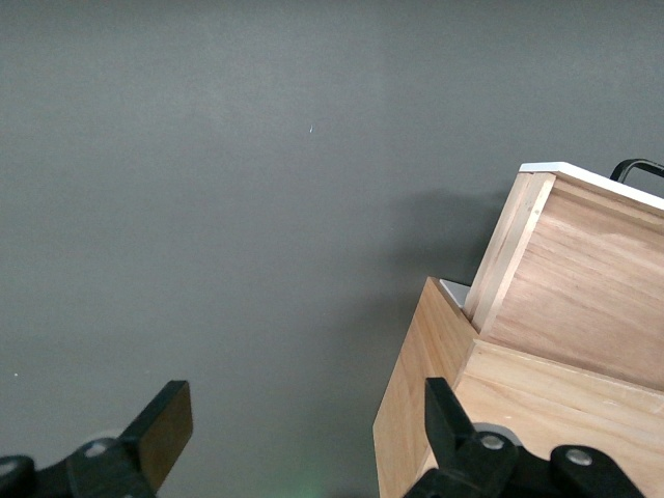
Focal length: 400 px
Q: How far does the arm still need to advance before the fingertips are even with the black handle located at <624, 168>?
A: 9.2 in
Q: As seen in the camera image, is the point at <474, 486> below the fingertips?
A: Yes
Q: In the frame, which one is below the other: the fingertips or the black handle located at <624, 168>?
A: The fingertips
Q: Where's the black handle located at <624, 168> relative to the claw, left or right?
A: Right
